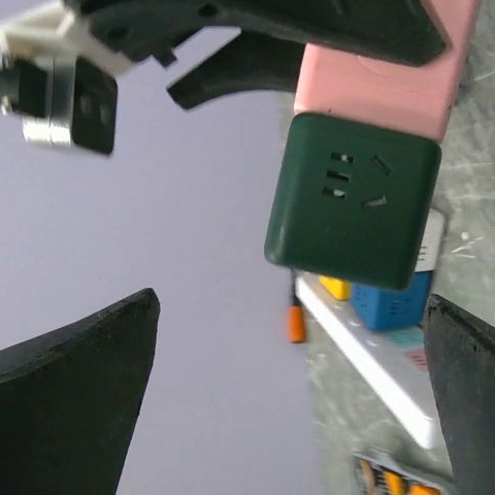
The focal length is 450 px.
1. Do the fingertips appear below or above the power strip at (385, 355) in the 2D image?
The fingertips appear above the power strip at (385, 355) in the 2D image.
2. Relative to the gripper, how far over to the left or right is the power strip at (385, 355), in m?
Close to 0.075 meters to the right.
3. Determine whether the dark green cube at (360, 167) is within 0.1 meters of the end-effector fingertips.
Yes
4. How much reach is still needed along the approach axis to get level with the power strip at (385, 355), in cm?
Estimated 10.5 centimeters.
